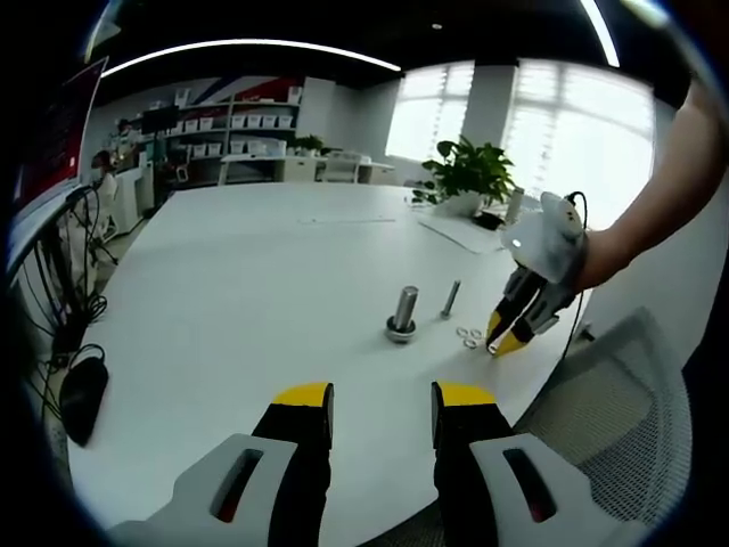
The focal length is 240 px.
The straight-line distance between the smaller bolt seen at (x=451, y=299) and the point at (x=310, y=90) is 600.4 cm.
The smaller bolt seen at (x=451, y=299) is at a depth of 32.4 cm.
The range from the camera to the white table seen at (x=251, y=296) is 29.6 cm.
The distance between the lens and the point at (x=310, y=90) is 414.2 cm.
